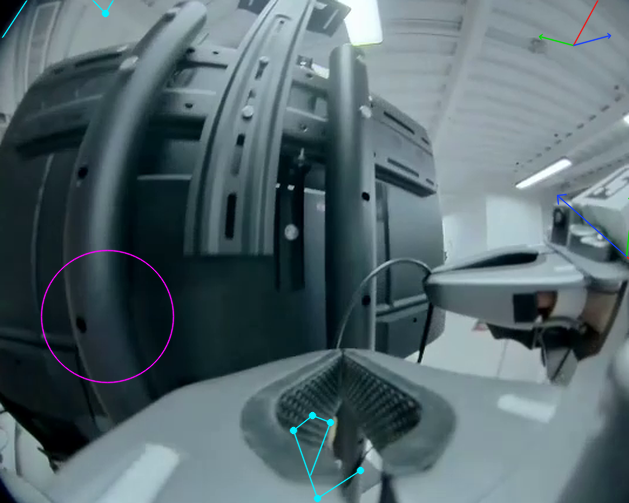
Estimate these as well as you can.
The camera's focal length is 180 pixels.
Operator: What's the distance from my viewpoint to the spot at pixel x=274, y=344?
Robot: 20.2 centimeters.
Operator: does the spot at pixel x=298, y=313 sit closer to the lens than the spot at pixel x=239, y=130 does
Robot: No.
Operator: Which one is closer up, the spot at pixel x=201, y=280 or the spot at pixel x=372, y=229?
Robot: The spot at pixel x=372, y=229.
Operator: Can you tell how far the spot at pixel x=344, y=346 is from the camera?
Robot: 14.6 centimeters.
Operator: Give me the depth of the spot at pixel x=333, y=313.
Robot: 14.9 centimeters.
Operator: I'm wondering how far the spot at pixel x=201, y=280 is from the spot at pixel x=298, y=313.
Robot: 12.0 centimeters.
